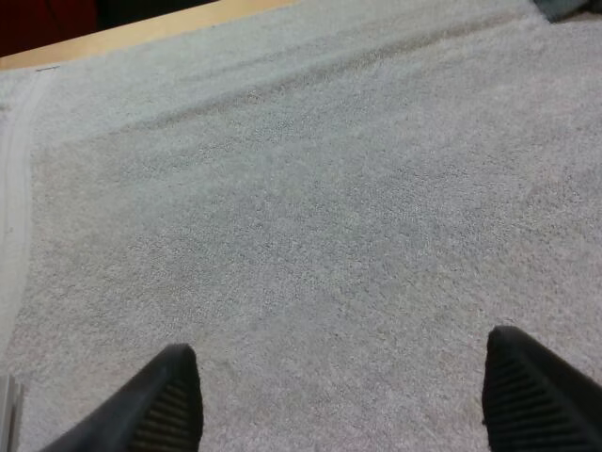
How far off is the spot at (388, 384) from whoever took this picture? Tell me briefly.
The estimated depth of the spot at (388, 384) from the camera is 26.7 cm.
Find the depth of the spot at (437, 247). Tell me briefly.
The camera is separated from the spot at (437, 247) by 31.7 cm.
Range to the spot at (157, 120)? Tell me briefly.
The estimated depth of the spot at (157, 120) from the camera is 40.9 cm.
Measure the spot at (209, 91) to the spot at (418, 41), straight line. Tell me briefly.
The distance from the spot at (209, 91) to the spot at (418, 41) is 15.8 cm.
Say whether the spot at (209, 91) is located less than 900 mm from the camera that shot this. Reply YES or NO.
YES
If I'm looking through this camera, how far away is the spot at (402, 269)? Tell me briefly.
The spot at (402, 269) has a depth from the camera of 30.8 cm.
